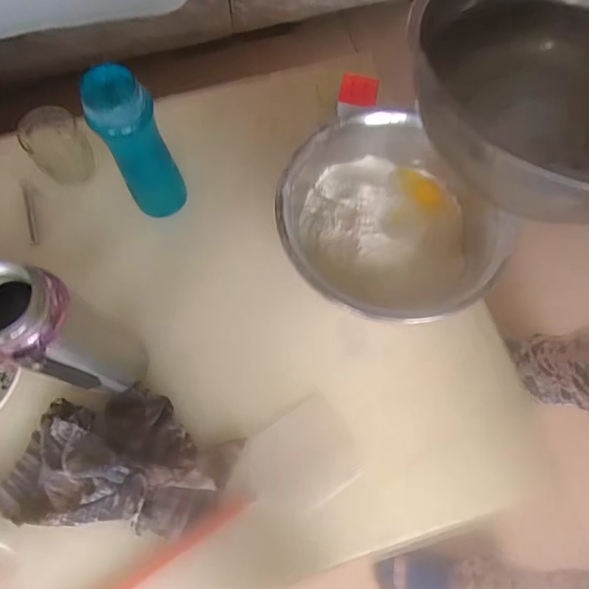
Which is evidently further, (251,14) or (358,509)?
(251,14)

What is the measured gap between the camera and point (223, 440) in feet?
1.879

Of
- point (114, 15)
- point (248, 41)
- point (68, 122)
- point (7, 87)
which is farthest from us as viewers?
point (248, 41)

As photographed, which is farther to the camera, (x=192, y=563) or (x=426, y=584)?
(x=426, y=584)

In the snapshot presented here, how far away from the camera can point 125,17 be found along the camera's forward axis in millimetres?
1053

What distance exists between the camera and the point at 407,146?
2.055 feet

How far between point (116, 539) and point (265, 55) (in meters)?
1.318

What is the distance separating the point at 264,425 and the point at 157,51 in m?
1.118

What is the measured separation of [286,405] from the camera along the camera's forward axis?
593mm

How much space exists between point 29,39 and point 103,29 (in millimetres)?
163

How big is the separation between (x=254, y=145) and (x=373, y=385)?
0.377 metres

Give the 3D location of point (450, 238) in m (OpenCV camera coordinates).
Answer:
(0.212, -0.075, 0.630)

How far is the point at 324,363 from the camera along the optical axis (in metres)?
0.612

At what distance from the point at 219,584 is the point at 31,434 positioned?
28.5cm

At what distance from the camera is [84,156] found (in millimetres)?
655

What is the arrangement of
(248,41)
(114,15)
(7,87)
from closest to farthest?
(114,15) → (7,87) → (248,41)

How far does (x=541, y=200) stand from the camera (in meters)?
0.289

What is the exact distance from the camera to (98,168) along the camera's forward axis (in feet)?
2.176

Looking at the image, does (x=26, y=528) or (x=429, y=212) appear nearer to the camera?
(x=26, y=528)

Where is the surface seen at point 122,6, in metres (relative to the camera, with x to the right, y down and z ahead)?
(-0.374, -0.629, 1.015)

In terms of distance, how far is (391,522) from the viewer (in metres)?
0.558

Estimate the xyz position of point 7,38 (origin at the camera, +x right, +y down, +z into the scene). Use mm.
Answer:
(-637, -569, 1034)

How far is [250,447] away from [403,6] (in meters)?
1.348
